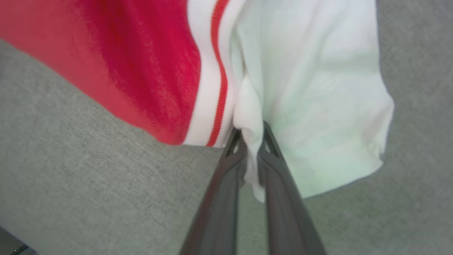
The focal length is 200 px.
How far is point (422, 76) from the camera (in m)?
0.099
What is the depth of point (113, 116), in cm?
9.6
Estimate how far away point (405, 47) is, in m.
0.096
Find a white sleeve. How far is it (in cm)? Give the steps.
Pixel: (314, 76)
Endpoints: (240, 88), (380, 73)
Apparent size = √((380 - 240)² + (88 - 73)²) = 141 px
True size ≈ 6.9 cm
Distance from the camera = focal length × true size / apparent size = 200 × 6.9 / 141 = 9.8 cm
